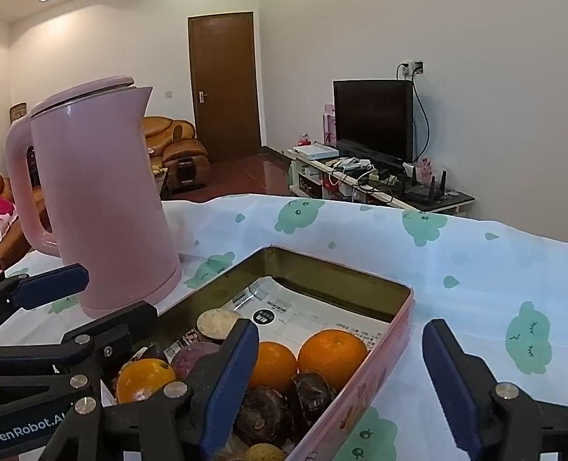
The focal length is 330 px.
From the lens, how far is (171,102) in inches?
152.96

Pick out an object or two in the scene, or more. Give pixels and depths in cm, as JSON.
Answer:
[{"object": "white cloth", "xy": [520, 289], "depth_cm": 22.2}, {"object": "pink rectangular tin", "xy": [351, 422], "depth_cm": 17.1}, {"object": "tall pink kettle", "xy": [106, 193], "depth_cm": 27.4}, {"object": "yellowish fruit", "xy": [263, 458], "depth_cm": 14.1}]

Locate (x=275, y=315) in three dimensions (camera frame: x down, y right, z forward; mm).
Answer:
(76, -9, 288)

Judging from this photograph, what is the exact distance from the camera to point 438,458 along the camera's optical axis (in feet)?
0.470

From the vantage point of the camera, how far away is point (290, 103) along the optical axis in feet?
10.823

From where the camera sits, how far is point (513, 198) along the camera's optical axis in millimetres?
1147

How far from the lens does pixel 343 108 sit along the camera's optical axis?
204.9cm

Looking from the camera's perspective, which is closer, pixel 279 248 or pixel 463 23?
pixel 279 248

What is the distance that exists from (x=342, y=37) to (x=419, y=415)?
8.285 ft

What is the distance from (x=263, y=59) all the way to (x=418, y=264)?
428.8cm

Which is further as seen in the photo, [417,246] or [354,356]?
[417,246]

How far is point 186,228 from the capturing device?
0.410 metres

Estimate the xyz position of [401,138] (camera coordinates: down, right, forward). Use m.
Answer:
(-0.491, 0.605, 1.594)

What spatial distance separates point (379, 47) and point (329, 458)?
83.96 inches

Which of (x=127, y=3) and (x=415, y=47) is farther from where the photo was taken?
(x=127, y=3)

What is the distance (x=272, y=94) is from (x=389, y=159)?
256.4 cm

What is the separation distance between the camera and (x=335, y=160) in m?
2.074

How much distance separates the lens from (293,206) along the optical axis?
0.366 meters
